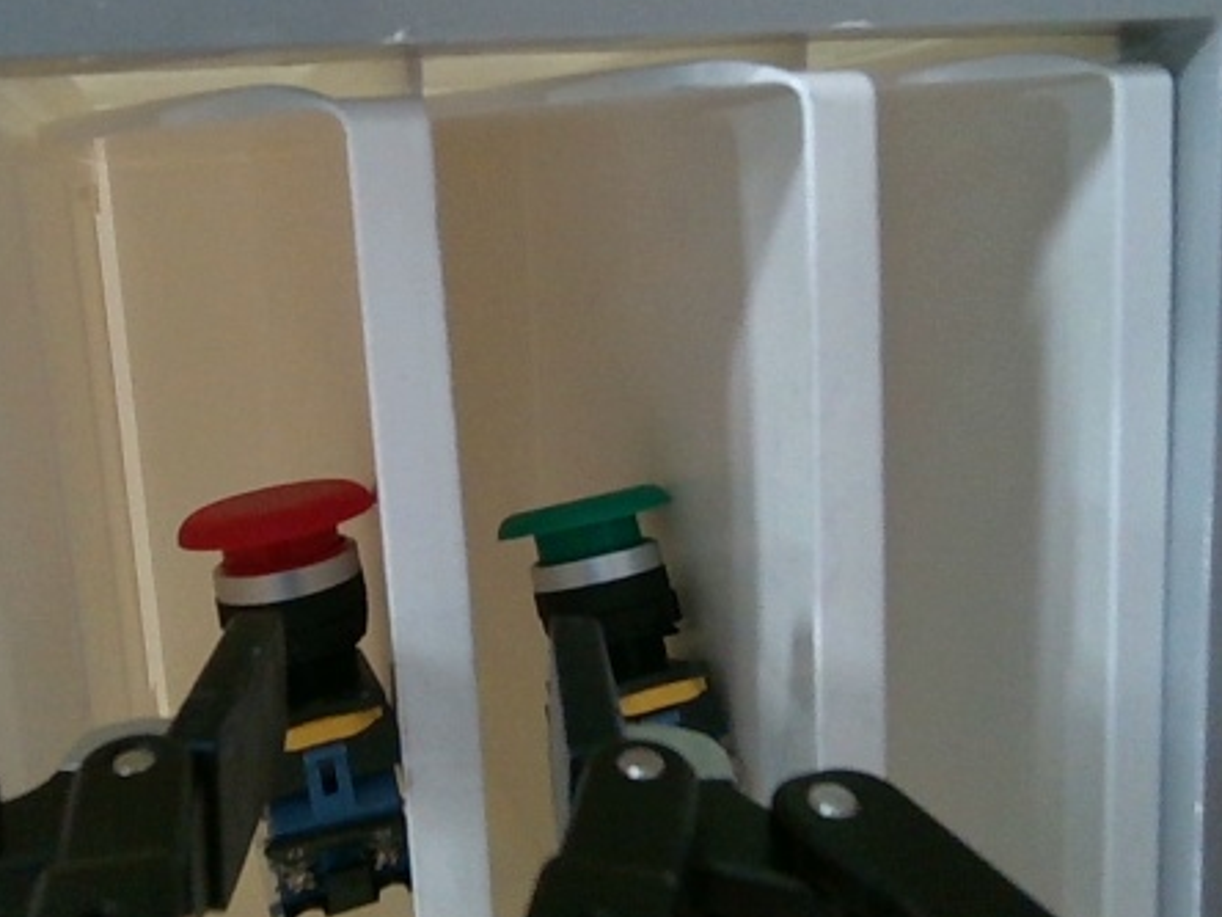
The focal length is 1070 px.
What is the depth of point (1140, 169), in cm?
18.3
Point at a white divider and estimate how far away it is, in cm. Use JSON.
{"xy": [416, 549], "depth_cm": 15.2}
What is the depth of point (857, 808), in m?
0.11
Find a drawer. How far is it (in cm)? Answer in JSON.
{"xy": [416, 9], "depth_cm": 13.8}
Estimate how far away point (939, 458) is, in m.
0.23
